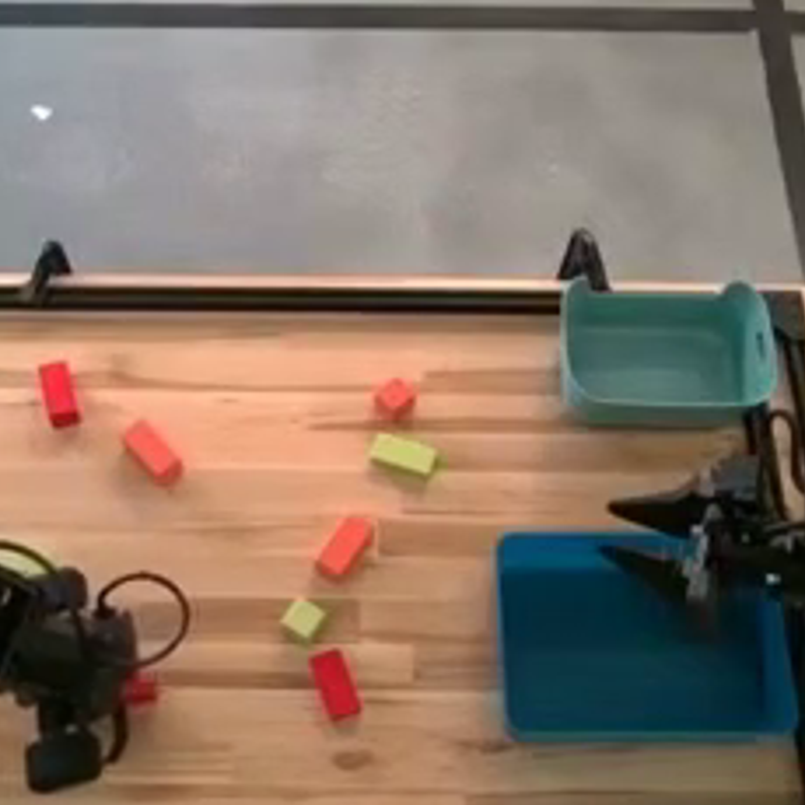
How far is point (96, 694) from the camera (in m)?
0.817
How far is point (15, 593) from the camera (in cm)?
82.4
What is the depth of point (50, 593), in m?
0.966
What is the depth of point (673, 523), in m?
0.947
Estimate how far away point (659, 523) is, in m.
0.951
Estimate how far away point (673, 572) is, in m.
0.865
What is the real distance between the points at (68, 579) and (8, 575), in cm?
15.3
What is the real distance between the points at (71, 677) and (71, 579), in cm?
18.0
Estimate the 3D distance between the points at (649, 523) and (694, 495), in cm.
4.7
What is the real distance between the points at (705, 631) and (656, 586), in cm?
6.6
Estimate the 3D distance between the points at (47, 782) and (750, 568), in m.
0.583
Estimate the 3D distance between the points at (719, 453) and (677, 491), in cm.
5.2
